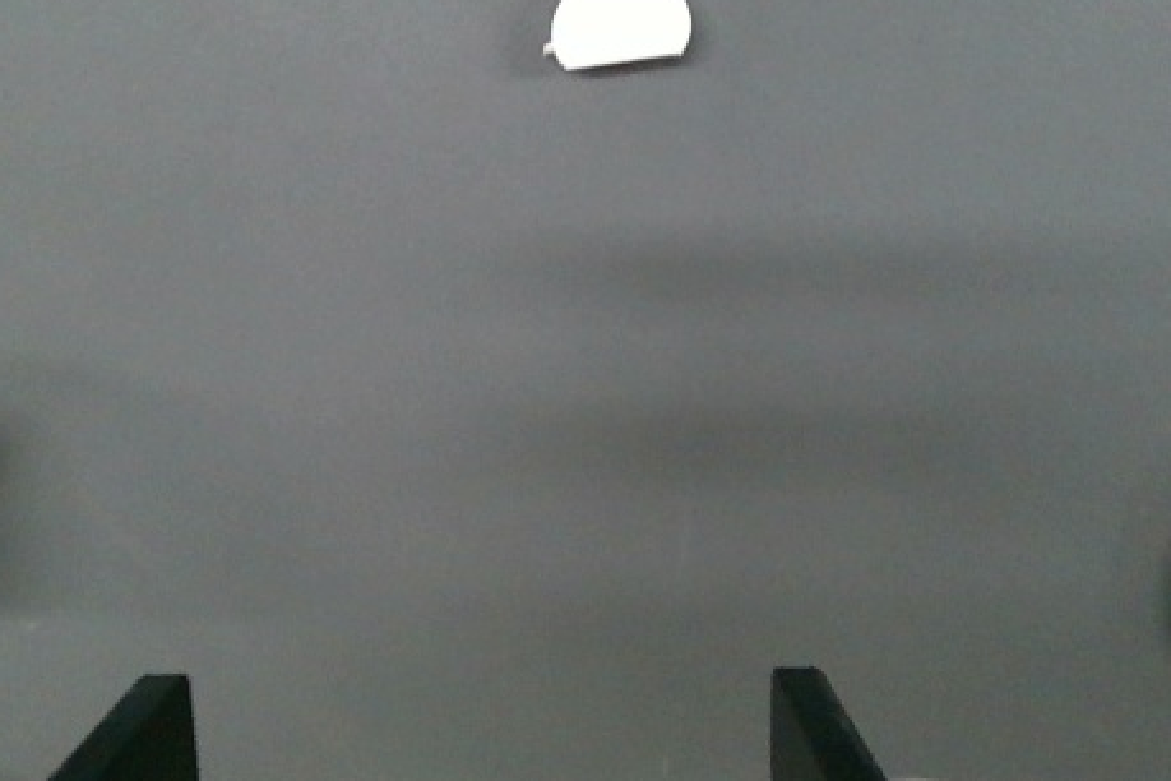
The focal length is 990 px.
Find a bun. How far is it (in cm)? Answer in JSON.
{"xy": [621, 16], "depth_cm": 45.6}
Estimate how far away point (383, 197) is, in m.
0.500
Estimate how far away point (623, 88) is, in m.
0.484
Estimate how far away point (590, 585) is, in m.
0.573
